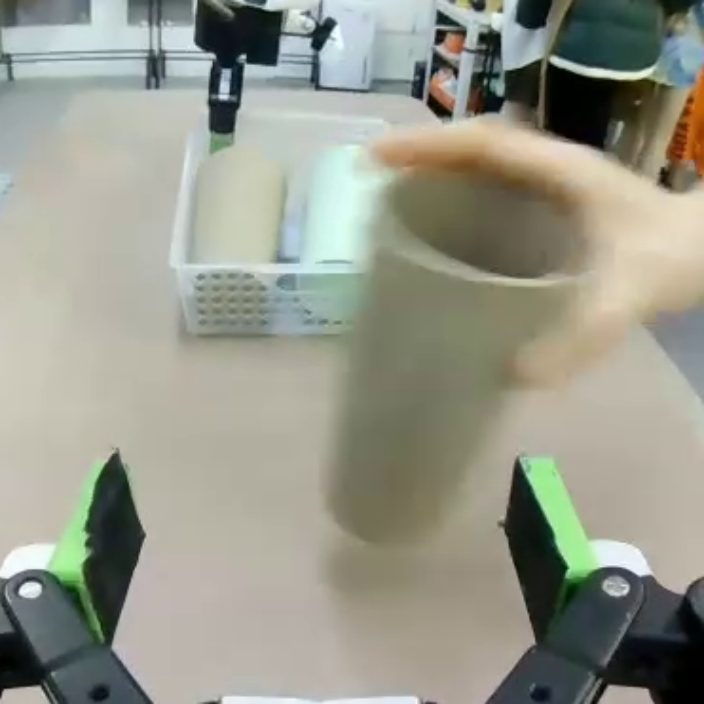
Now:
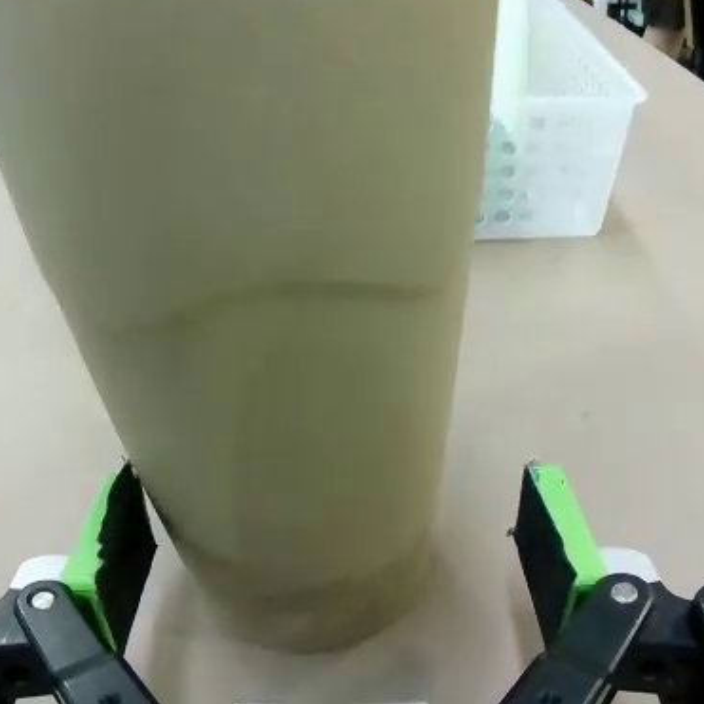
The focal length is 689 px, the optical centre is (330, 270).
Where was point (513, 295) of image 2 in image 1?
hidden
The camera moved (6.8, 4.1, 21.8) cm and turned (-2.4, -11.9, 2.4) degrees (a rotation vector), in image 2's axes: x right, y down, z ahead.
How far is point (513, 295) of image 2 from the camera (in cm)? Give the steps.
In image 1: hidden, so can't triangulate
Depth ~ 27.5 cm
